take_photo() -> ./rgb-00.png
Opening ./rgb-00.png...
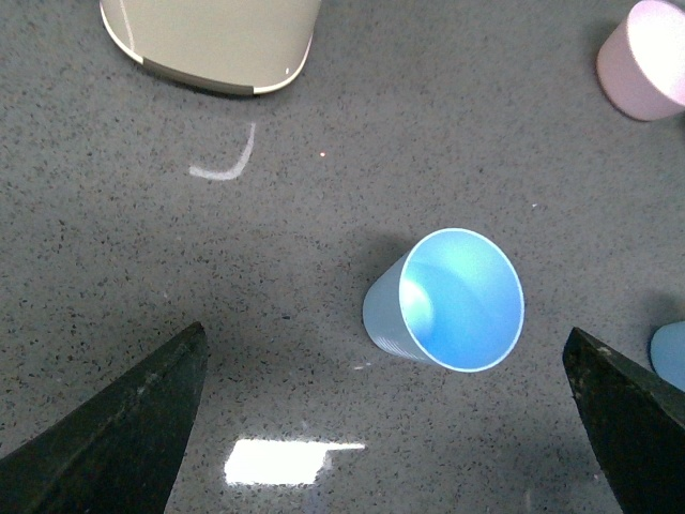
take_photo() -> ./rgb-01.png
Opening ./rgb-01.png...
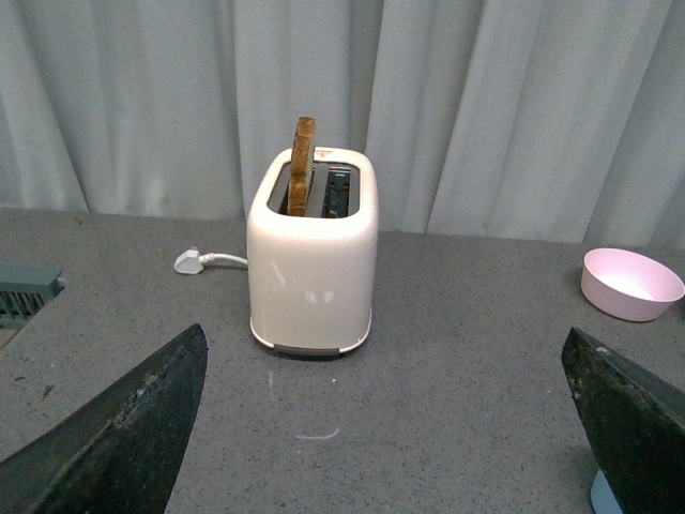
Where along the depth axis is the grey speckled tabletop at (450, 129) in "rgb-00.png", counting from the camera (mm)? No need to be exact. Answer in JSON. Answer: {"estimate_mm": 358}
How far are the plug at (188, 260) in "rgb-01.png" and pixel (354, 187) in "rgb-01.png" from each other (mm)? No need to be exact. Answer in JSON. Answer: {"estimate_mm": 260}
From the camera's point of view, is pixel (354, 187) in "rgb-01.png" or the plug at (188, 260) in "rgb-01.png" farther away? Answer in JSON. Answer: {"estimate": "plug at (188, 260) in \"rgb-01.png\""}
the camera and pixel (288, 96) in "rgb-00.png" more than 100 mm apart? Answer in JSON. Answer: {"estimate": true}
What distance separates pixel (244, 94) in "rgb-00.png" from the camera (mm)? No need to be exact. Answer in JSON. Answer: {"estimate_mm": 289}
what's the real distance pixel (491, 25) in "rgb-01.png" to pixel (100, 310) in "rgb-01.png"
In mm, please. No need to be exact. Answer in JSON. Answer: {"estimate_mm": 599}
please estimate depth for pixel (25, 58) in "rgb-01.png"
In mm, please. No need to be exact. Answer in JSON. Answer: {"estimate_mm": 578}
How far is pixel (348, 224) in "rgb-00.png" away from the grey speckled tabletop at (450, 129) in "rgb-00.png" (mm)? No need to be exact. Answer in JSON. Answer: {"estimate_mm": 131}
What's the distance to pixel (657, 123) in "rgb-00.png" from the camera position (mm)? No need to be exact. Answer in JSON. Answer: {"estimate_mm": 449}
